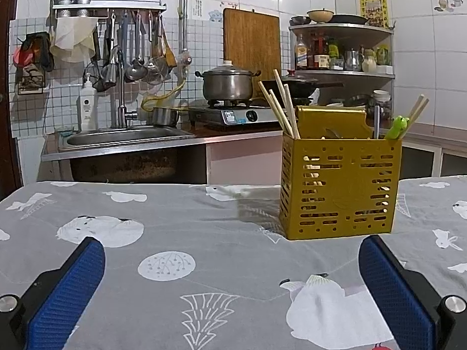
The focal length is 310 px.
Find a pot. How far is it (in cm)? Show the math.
Location: (228, 85)
Opposite edges: (202, 86), (253, 78)
Span in the image = sqrt((253 - 202)^2 + (86 - 78)^2) = 52 px
Physical span: about 24.8 cm
Depth = focal length * physical span / span in the image = 310 * 24.8 / 52 = 147.8 cm
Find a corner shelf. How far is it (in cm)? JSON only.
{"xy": [340, 45], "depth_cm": 206.5}
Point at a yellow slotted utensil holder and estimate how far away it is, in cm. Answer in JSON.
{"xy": [340, 187], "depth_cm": 36.9}
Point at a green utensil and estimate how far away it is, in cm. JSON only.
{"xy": [398, 128], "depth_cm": 34.9}
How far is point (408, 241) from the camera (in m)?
0.345
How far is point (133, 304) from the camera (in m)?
0.244
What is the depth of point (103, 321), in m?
0.216
